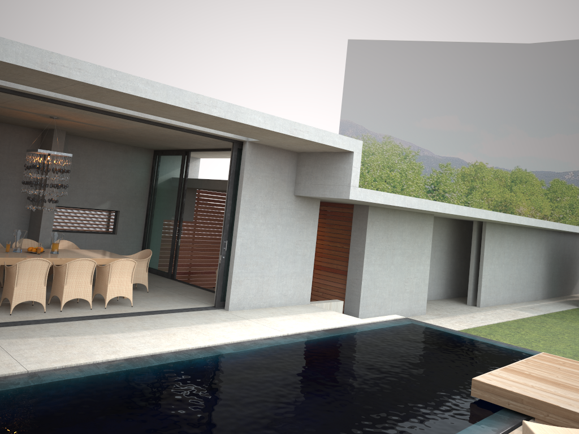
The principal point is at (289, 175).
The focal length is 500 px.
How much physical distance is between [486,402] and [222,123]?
17.3ft

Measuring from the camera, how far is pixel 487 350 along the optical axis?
335 inches

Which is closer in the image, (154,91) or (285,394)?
(285,394)

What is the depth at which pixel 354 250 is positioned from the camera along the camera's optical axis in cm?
1271

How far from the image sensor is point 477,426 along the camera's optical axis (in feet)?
17.0

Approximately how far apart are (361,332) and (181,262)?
746 cm

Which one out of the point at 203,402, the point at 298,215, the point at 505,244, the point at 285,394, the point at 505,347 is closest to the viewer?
the point at 203,402

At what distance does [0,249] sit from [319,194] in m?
5.97

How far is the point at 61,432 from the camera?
13.6ft

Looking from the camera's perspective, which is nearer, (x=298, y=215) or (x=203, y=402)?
(x=203, y=402)

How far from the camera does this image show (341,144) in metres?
9.38

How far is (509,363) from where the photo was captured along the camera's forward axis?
781 cm

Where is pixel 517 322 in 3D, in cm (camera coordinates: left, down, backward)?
(-695, 449, -1522)

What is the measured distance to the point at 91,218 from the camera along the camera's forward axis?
12.6m

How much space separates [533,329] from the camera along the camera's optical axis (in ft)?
47.1

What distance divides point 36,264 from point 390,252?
8.68 meters

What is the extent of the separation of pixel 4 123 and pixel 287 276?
7.07 meters

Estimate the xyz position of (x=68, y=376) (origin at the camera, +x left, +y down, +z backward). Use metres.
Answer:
(2.38, 2.16, -5.38)

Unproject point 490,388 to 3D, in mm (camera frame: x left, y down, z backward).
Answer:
(-2345, 2491, -5828)

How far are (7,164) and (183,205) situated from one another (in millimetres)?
4003

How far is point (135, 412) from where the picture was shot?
4663 millimetres

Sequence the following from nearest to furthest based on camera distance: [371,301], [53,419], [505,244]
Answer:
[53,419]
[371,301]
[505,244]

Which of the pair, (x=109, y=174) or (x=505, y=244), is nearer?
(x=109, y=174)
